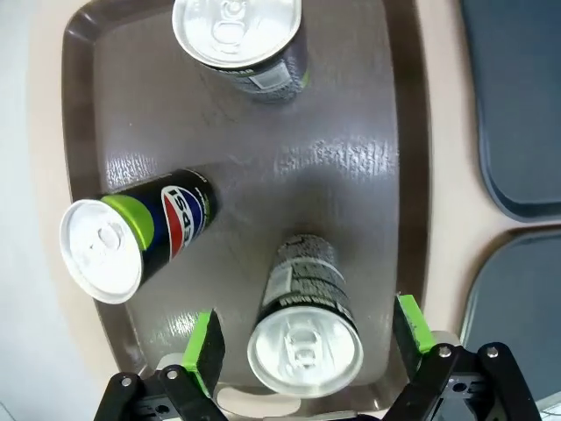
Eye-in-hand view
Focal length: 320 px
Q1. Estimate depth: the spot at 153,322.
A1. 0.268 meters

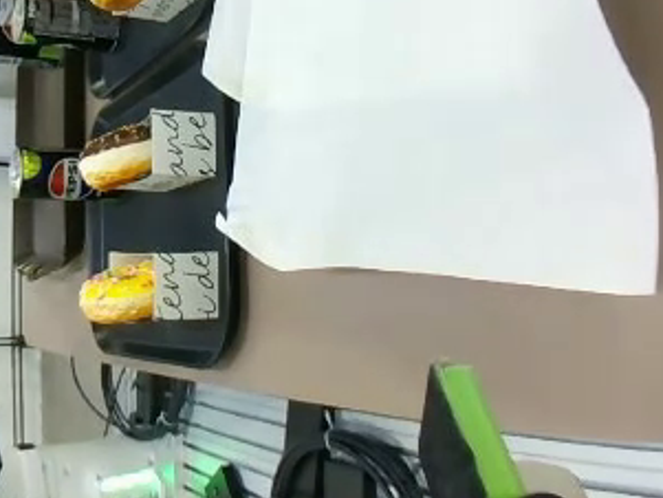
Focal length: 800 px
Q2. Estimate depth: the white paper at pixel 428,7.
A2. 0.381 meters

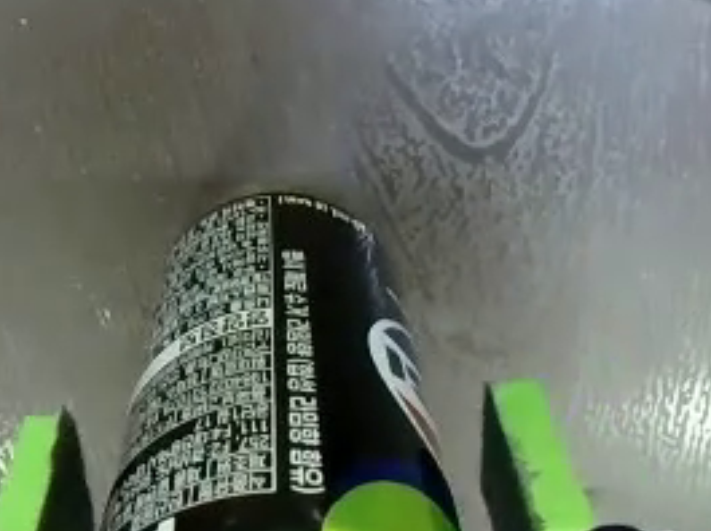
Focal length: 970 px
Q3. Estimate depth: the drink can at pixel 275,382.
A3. 0.143 meters

